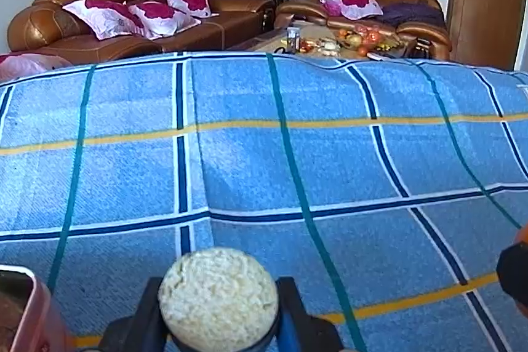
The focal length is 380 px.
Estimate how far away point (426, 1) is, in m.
2.84
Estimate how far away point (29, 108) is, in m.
0.28
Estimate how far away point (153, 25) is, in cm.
217.6
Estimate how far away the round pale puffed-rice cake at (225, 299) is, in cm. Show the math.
Actual size ≈ 3.3 cm
Opposite edges: (161, 312), (276, 289)
Size in the image = √((276 − 161)² + (312 − 289)²) = 117 px
Distance = focal length × actual size ÷ size in the image = 380 × 3.3 ÷ 117 = 10.7 cm
